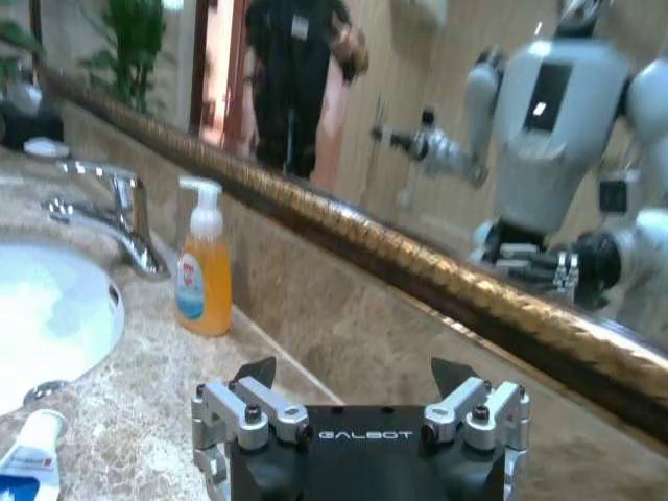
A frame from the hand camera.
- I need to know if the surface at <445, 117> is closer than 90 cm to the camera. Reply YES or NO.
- NO.
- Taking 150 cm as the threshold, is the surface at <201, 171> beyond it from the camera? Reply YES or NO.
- NO.
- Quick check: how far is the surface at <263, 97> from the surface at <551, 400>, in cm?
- 150.2 cm.
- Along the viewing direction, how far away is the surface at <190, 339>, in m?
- 0.469 m.
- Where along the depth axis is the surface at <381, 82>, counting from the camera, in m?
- 2.188 m.
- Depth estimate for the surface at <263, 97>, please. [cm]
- 154.6 cm.
